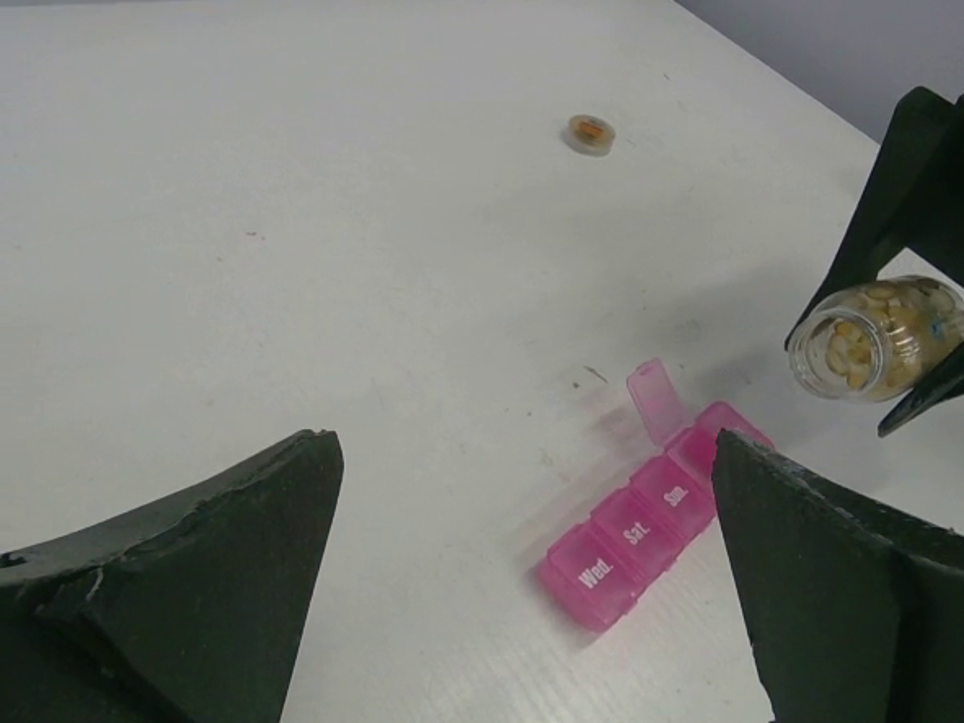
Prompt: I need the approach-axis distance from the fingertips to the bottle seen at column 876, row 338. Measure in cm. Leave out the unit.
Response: 9.1

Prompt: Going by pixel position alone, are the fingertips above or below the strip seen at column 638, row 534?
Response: Above

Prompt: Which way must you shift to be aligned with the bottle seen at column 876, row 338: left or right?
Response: right

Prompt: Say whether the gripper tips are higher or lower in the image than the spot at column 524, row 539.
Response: Higher

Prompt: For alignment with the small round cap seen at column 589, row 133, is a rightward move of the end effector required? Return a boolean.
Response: True

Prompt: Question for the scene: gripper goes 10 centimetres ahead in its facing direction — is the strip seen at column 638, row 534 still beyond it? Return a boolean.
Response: False

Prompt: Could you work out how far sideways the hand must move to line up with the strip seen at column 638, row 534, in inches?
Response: right by 2.0

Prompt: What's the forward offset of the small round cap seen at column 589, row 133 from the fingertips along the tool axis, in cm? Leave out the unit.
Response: 38.7

